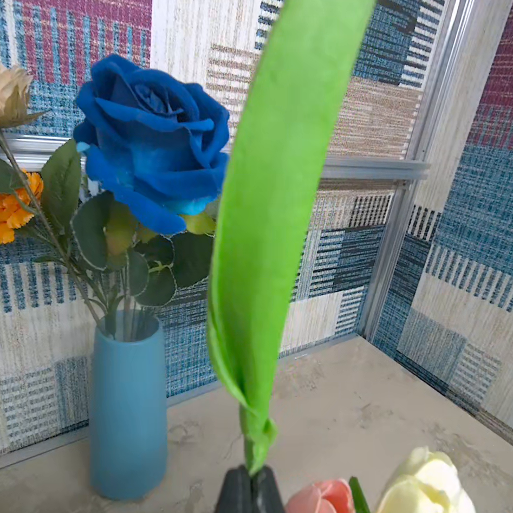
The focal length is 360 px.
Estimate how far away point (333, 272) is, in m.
0.793
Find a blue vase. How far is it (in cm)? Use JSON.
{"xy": [129, 377], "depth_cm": 39.1}
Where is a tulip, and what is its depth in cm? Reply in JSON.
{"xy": [320, 508], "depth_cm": 14.4}
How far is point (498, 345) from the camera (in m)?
0.691
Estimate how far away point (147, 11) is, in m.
0.399
